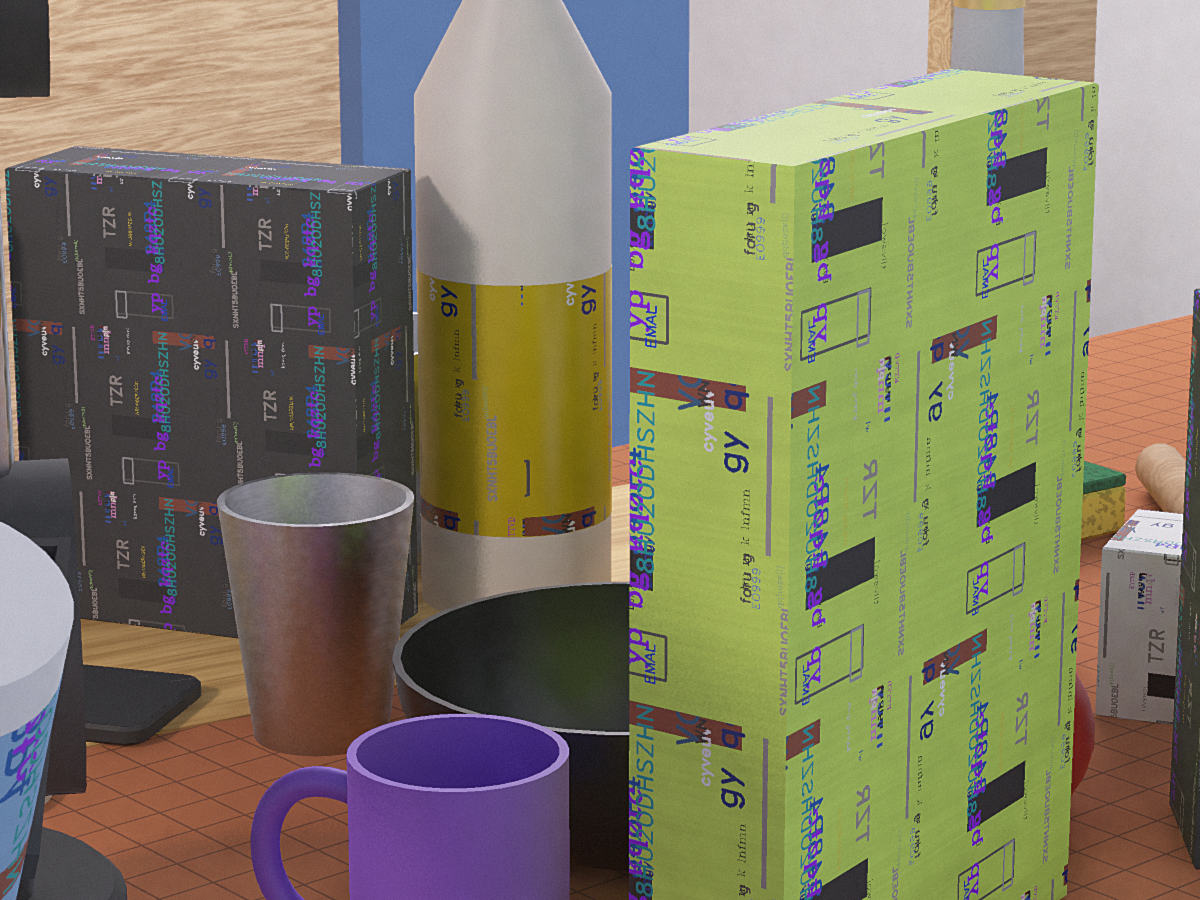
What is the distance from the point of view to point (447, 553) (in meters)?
1.456

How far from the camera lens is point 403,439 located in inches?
56.30

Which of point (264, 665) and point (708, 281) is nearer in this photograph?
point (708, 281)

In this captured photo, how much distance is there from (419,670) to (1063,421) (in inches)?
10.85

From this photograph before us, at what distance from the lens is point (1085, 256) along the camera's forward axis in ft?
3.568

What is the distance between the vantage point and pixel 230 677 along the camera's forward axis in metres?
1.380

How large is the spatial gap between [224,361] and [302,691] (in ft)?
0.603

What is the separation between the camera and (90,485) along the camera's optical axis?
1.437 metres

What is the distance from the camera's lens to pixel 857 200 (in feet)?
3.136

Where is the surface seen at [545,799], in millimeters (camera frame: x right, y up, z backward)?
(-17, -111, -1026)

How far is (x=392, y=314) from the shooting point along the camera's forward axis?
4.614ft

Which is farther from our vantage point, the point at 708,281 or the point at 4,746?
the point at 708,281

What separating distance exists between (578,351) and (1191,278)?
3785 millimetres

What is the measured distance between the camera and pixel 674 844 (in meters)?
1.003

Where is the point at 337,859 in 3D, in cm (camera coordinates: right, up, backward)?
(-9.7, -15.1, -118.7)

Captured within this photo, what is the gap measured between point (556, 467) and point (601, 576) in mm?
64

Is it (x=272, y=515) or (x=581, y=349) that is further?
(x=581, y=349)
